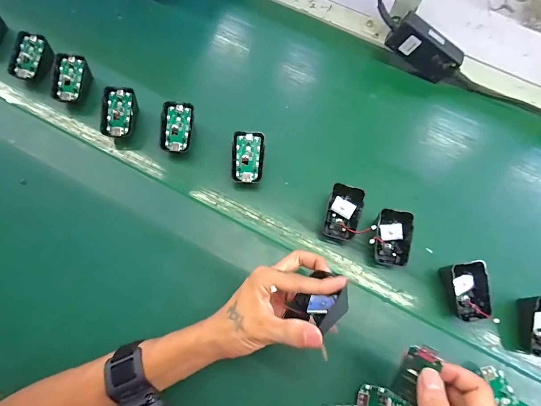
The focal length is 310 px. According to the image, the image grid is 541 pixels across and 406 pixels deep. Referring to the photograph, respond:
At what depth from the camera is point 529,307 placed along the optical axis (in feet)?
1.213

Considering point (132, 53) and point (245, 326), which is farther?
point (132, 53)

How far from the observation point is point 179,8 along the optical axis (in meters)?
0.634

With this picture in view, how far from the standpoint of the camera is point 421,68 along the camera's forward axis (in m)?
0.513

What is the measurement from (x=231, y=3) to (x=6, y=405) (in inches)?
30.44

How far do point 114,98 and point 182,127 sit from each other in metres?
0.105

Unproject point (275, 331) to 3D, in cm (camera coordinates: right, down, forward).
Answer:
(0.4, 11.2, 27.0)

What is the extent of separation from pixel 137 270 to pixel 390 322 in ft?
2.160

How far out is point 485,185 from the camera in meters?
0.575

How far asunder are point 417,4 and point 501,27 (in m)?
0.234

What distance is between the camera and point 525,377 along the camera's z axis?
0.361 meters

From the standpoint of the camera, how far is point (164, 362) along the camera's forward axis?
11.44 inches

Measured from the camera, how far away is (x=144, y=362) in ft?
0.952

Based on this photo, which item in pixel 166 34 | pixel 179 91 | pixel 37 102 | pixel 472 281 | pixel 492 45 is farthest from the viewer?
pixel 179 91

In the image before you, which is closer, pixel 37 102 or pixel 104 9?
pixel 37 102

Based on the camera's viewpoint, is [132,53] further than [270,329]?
Yes

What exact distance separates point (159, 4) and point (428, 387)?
722 millimetres

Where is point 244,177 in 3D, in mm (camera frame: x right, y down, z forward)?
(-34, -34, 415)

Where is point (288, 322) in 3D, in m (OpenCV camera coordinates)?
(0.015, 0.103, 0.267)

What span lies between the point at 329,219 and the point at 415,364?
0.189 m

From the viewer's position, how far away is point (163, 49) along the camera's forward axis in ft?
2.152

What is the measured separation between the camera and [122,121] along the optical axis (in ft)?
1.408

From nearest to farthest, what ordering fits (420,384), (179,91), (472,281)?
(420,384) → (472,281) → (179,91)
